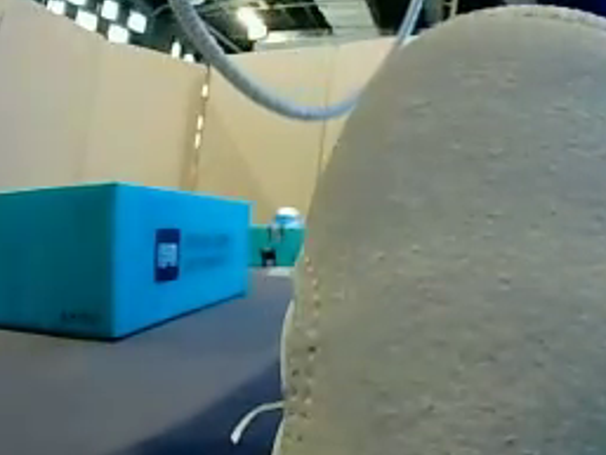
Prompt: Which one is closer to the lens, the spot at <593, 90> or the spot at <312, 93>, in this image?
Response: the spot at <593, 90>

Prompt: Pick the farther one: the spot at <93, 90> or the spot at <67, 310>.
Response: the spot at <93, 90>

Prompt: How far does the spot at <175, 416> lie from the point of view of this shot?
Response: roughly 26.4 centimeters

Prompt: Is the spot at <260, 418> in excess of 40 centimeters from the lens?
Response: no

Prompt: So how far away from us is the spot at <142, 411> in this picture?
Response: roughly 26.9 centimeters

